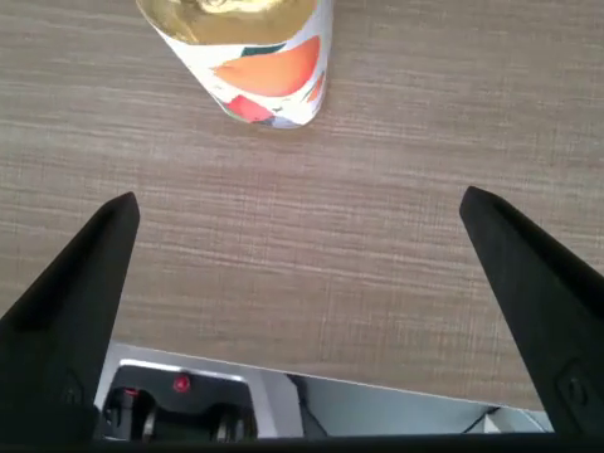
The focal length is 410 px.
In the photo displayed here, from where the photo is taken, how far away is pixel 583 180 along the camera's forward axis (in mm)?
239

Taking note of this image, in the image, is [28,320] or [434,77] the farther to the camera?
[434,77]

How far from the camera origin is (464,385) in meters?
0.239

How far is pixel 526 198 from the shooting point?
0.790 feet

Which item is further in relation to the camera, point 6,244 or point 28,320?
point 6,244

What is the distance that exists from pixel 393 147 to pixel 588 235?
11.6cm

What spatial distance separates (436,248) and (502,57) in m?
0.117

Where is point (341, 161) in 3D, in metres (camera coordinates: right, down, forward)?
(0.023, -0.038, 0.247)

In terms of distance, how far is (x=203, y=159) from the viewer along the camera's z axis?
0.828 ft

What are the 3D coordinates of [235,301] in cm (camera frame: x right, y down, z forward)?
(-4.0, 4.6, 24.6)

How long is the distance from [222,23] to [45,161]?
20.7 centimetres

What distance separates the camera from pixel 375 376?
240 mm

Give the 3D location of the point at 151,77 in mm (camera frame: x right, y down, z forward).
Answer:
(-97, -97, 257)

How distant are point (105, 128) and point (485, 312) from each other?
0.845ft

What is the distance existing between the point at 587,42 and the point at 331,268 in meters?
0.191

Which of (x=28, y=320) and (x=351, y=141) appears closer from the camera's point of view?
(x=28, y=320)

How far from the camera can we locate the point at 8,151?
262 mm

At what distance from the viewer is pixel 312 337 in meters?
0.243

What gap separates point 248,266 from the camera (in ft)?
0.811

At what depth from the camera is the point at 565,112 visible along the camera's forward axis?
241 millimetres

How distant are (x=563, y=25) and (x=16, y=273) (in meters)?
0.367
